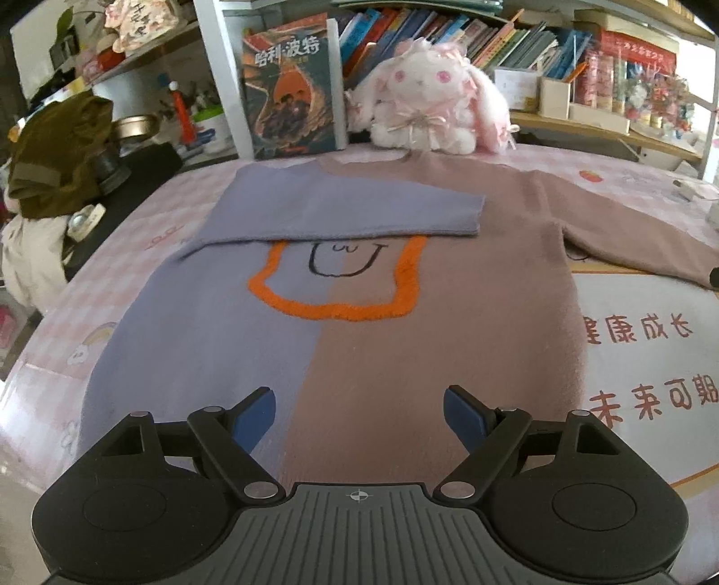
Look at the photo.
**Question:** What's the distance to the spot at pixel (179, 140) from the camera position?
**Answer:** 60.5 centimetres from the camera.

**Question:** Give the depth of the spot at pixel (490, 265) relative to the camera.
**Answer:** Somewhere near 25.2 centimetres.

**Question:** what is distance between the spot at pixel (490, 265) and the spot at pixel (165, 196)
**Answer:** Somewhere around 54.9 centimetres.

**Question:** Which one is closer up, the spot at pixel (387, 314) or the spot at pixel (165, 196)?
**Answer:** Closer: the spot at pixel (387, 314)

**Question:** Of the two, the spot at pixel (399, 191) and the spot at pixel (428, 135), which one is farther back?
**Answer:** The spot at pixel (428, 135) sits farther back.

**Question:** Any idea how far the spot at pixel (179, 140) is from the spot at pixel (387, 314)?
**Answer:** Close to 68.2 centimetres.

